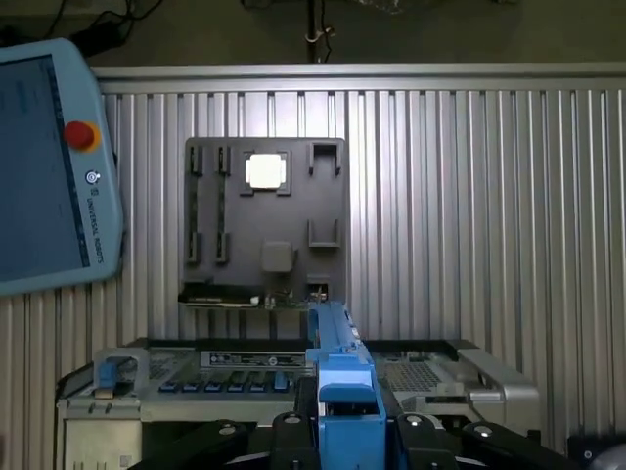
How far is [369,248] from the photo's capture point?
1.620 feet

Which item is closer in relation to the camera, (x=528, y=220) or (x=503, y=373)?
(x=503, y=373)

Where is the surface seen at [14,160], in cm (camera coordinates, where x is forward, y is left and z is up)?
(46.3, 36.3, 9.7)

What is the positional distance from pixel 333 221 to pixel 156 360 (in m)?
0.263

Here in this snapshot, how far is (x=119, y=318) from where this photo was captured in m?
0.493

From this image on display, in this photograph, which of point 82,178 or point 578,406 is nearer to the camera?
point 82,178

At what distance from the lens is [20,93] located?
46.0 centimetres

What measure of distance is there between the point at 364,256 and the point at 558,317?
26.3 cm

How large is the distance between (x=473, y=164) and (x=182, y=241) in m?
0.390

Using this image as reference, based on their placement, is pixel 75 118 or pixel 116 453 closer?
pixel 116 453

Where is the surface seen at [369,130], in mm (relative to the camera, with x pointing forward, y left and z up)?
(499, -74, 141)

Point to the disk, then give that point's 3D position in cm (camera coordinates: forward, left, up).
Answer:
(342, 383), at (10.6, -0.8, -4.0)

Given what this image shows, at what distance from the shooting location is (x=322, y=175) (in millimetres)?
488

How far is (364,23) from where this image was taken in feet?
4.383

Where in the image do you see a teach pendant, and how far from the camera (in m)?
[49, 166], 0.461 m

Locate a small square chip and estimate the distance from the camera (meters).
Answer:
[266,171], 0.475 meters

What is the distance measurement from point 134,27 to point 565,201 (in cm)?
146.3

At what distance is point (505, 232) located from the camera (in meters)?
0.495

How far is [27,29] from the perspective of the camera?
1.345 metres

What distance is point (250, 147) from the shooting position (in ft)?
1.602
